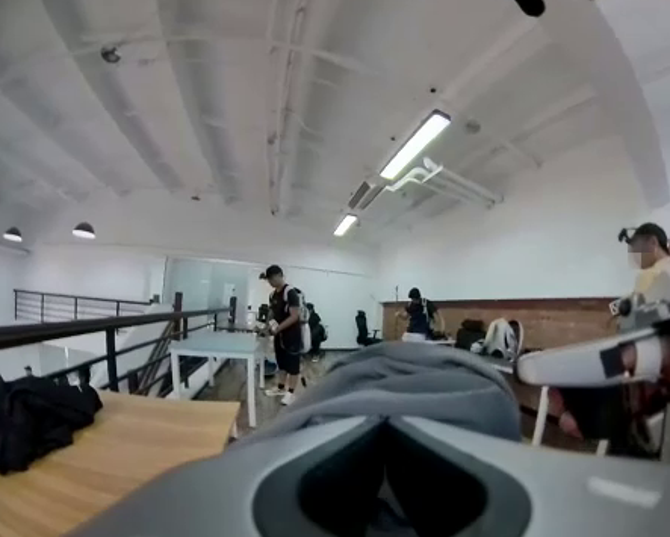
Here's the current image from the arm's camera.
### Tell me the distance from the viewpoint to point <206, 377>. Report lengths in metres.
2.876

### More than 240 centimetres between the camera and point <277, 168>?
yes

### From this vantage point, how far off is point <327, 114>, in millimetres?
2741

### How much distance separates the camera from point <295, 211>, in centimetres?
577.8

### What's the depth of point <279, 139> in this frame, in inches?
122.4

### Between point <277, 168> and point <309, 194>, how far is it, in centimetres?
115.5

